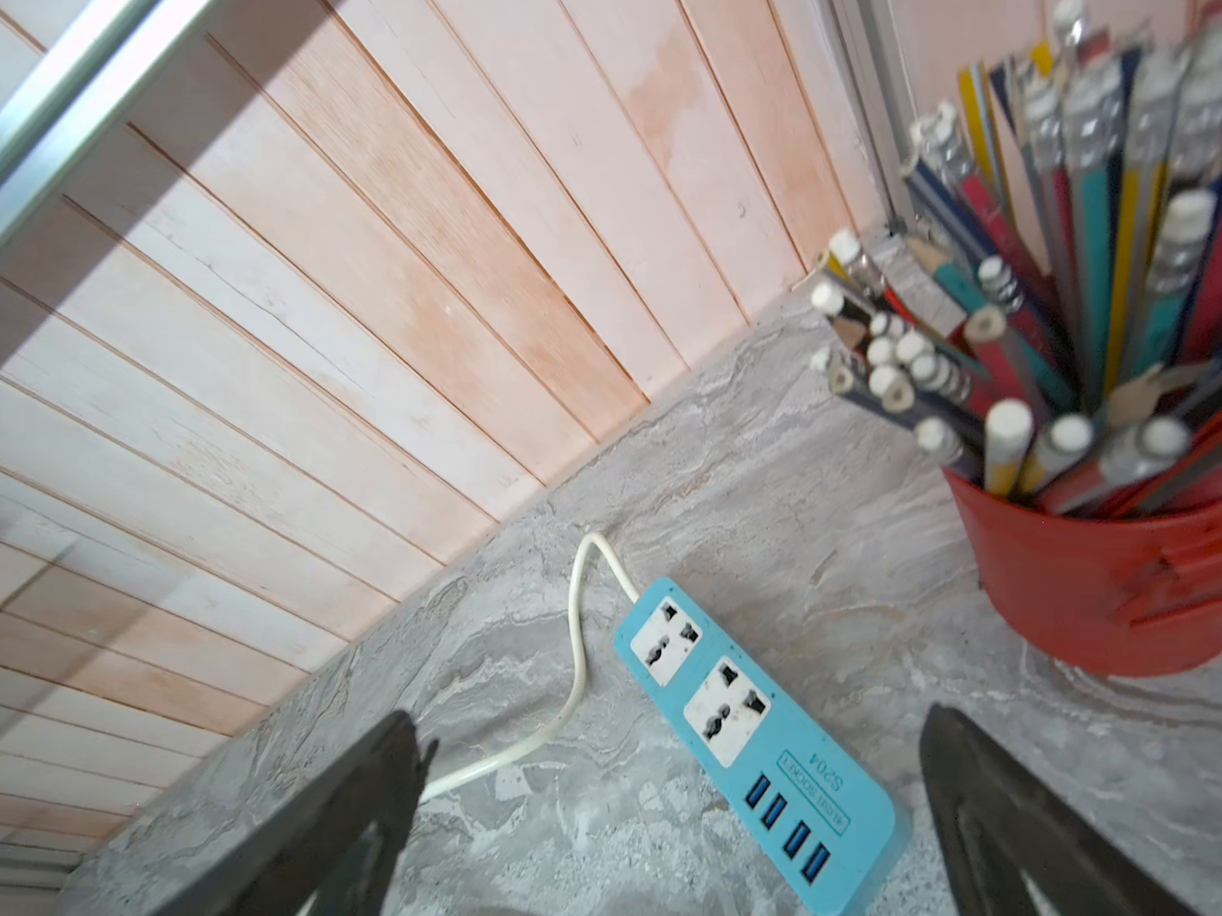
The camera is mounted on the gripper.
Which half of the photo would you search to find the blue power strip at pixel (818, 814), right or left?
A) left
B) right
B)
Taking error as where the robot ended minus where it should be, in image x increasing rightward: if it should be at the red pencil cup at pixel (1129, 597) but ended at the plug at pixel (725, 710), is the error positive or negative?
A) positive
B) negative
B)
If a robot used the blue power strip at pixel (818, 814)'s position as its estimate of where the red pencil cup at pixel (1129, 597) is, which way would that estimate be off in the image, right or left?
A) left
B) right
A)
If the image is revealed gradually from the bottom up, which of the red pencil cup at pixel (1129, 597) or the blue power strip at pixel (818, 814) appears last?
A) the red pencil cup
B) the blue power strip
A)
